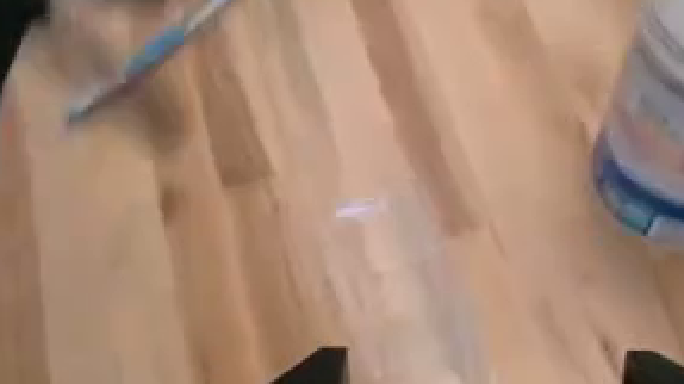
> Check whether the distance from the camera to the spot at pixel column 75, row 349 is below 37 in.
yes
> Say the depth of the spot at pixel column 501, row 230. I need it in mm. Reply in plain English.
The spot at pixel column 501, row 230 appears at a camera distance of 517 mm.
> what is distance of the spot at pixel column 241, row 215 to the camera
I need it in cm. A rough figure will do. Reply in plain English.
The depth of the spot at pixel column 241, row 215 is 54 cm.
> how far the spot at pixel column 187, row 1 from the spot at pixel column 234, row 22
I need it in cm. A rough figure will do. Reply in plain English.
The Euclidean distance from the spot at pixel column 187, row 1 to the spot at pixel column 234, row 22 measures 5 cm.
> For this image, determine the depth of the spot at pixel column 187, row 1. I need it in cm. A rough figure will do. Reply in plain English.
Measured from the camera, the spot at pixel column 187, row 1 is 65 cm away.
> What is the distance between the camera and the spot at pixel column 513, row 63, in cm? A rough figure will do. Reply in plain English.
The camera is separated from the spot at pixel column 513, row 63 by 59 cm.
